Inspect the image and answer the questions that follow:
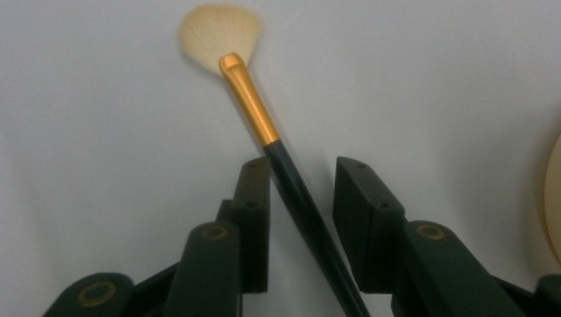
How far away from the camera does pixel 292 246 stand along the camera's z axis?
0.12 m

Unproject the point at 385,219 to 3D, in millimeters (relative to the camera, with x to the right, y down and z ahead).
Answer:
(24, 14, 70)

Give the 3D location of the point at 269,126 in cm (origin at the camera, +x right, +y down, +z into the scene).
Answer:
(-0.4, -1.2, 11.5)

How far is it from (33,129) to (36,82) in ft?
0.06

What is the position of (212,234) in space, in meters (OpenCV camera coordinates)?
(-0.015, 0.017, 0.067)

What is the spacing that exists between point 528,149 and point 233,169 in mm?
119

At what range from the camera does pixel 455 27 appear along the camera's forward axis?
5.08 inches

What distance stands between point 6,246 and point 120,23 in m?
0.09

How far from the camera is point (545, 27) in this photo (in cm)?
13.2

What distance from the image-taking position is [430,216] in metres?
0.12

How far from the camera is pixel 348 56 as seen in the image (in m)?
0.12

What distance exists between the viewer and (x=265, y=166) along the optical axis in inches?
3.60

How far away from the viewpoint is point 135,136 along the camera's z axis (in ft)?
0.38

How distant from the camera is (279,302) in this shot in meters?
0.12

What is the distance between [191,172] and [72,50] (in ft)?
0.21

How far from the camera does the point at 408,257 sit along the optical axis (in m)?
0.06

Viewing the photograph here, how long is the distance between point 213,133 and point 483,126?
0.11m

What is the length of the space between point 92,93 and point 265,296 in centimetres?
10.1
